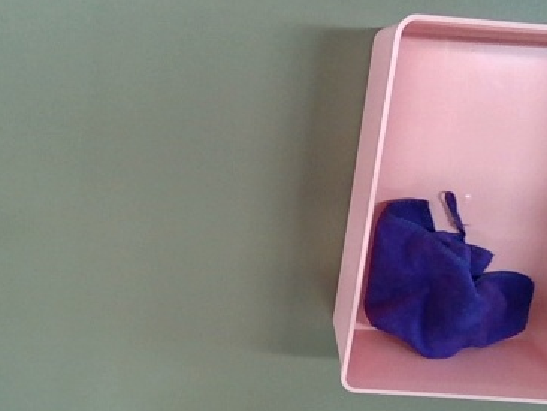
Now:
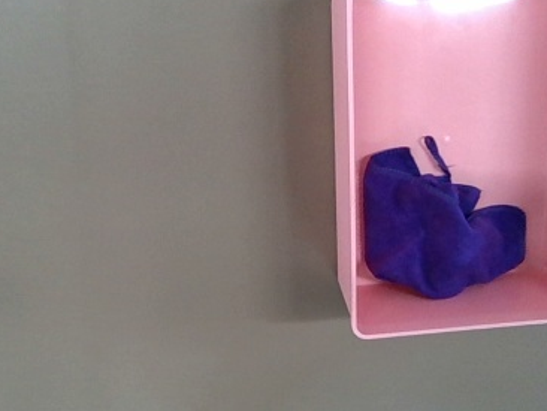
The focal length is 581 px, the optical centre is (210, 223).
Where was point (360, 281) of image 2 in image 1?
[356, 326]
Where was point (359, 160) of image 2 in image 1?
[376, 205]
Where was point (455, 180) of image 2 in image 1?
[468, 239]
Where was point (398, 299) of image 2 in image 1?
[391, 351]
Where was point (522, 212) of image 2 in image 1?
[531, 282]
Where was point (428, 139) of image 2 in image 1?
[448, 195]
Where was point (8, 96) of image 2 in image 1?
[23, 84]
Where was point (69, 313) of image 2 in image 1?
[54, 312]
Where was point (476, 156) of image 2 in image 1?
[494, 218]
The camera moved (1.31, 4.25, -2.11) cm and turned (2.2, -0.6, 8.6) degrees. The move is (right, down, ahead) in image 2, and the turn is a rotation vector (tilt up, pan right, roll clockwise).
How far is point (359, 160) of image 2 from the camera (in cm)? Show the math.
Same point in image 1: (376, 205)
Lens distortion: small
Without the rotation = (376, 205) rotated by (-2.2, 0.6, -8.6) degrees = (379, 202)
Parallax in y = 202 − 160 = 42 px
Pixels from centre = 202 − 223 = -21 px
Depth = (focal length × move down − pixels from centre × move ahead) / parallax = (581 × 4.25 − (-21) × (-2.11)) / 42 = (2469.25 − 44.31) / 42 = 2424.94 / 42 = 57.7 cm
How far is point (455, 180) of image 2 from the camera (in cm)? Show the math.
Same point in image 1: (468, 239)
Lens distortion: small
Without the rotation = (468, 239) rotated by (-2.2, 0.6, -8.6) degrees = (477, 222)
Parallax in y = 222 − 180 = 42 px
Pixels from centre = 222 − 223 = -1 px
Depth = (focal length × move down − pixels from centre × move ahead) / parallax = (581 × 4.25 − (-1) × (-2.11)) / 42 = (2469.25 − 2.11) / 42 = 2467.14 / 42 = 58.7 cm
